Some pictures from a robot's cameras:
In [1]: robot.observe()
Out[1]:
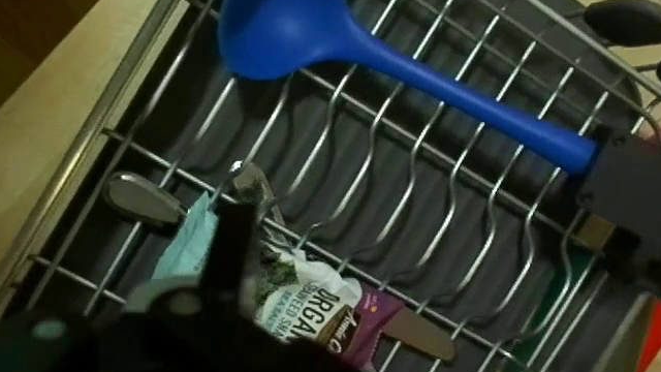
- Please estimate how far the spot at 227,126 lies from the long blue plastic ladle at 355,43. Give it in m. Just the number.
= 0.100
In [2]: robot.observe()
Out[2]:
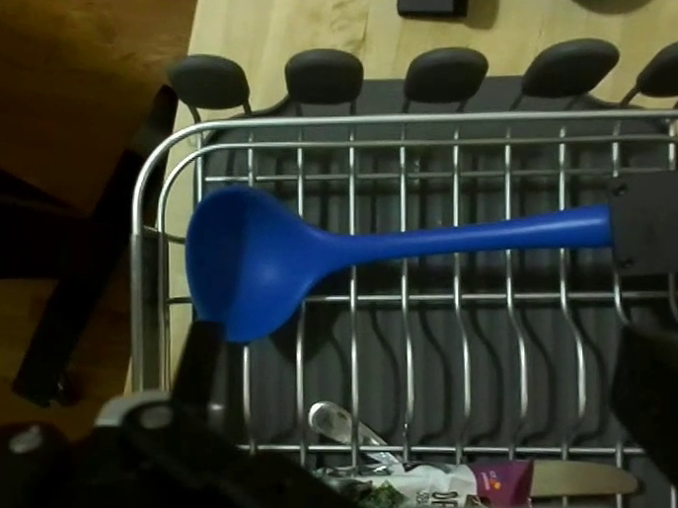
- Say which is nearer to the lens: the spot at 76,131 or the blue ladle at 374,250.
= blue ladle at 374,250
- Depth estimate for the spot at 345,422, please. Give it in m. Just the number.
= 0.454
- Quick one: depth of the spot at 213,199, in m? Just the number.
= 0.394
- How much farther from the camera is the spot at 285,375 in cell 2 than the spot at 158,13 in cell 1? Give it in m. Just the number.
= 0.080
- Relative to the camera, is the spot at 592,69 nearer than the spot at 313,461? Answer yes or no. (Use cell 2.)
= Yes.
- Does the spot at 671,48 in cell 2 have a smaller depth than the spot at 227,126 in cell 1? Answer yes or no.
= Yes.
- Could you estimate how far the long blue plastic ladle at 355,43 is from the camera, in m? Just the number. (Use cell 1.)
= 0.431
